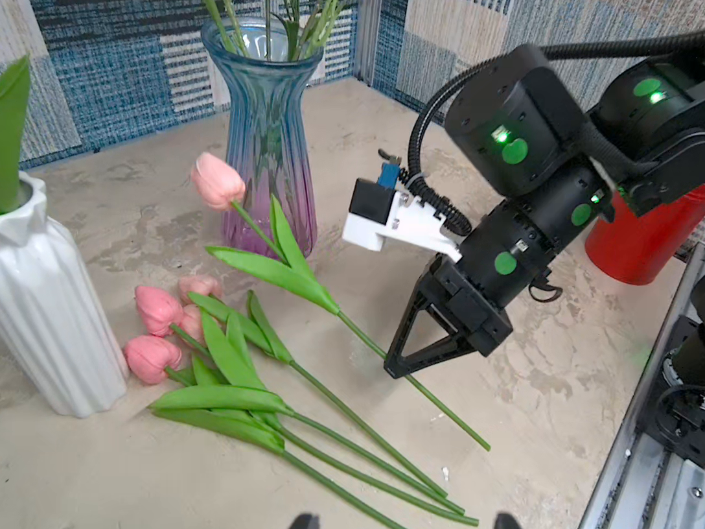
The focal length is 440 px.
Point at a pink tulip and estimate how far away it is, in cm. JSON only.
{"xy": [159, 308], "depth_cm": 37.0}
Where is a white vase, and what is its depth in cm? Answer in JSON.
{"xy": [21, 264], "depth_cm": 25.2}
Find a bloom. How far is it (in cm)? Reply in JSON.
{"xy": [151, 354], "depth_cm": 36.2}
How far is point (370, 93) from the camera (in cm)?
88.2
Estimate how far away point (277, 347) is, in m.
0.406
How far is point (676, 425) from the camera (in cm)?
44.3
